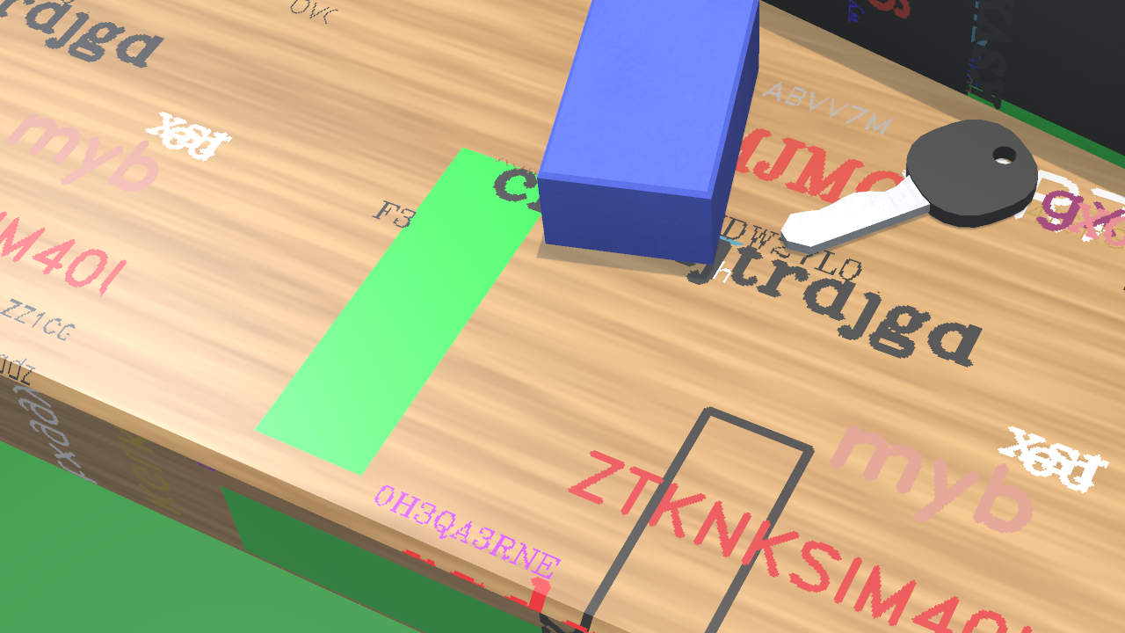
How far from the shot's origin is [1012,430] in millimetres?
308

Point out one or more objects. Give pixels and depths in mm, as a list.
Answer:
- key (932, 185): 335 mm

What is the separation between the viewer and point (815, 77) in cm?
35.7

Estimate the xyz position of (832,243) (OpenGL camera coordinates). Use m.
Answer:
(0.045, 0.012, -0.332)

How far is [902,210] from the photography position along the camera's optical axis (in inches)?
13.11

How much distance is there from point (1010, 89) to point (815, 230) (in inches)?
1.72

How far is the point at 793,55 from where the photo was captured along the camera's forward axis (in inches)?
14.19

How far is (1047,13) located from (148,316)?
0.156 metres

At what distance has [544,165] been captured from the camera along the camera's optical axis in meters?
0.324

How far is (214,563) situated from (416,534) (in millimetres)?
854

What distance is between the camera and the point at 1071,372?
0.314 meters

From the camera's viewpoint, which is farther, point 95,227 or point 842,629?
point 95,227

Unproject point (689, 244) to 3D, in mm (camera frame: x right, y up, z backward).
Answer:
(21, 12, -328)

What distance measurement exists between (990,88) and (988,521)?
0.085 metres

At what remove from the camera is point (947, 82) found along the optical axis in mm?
351

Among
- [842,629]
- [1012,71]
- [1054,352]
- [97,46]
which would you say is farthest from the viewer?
[97,46]

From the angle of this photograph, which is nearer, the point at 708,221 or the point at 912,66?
the point at 708,221

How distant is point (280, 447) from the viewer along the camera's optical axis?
317 millimetres
